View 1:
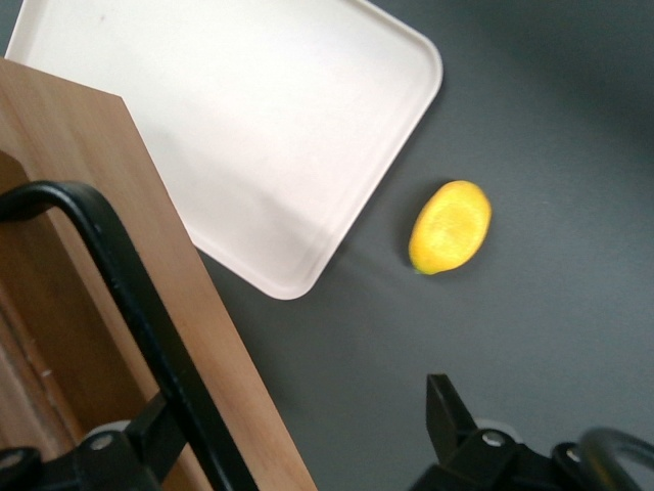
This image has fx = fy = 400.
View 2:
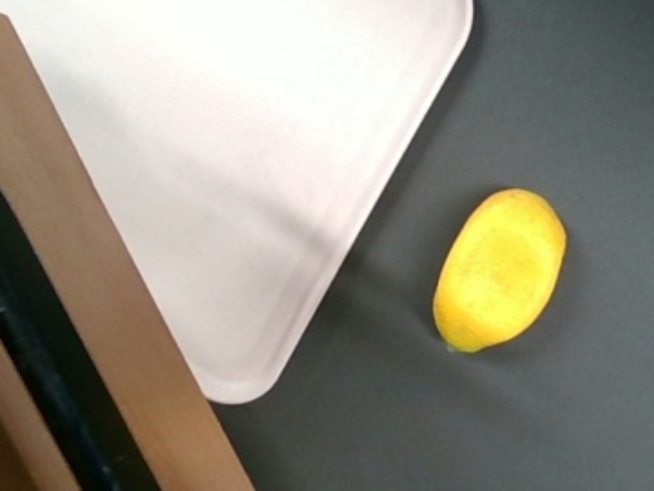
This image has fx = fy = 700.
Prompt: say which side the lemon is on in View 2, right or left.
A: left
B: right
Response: B

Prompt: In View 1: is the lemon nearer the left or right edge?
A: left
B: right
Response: B

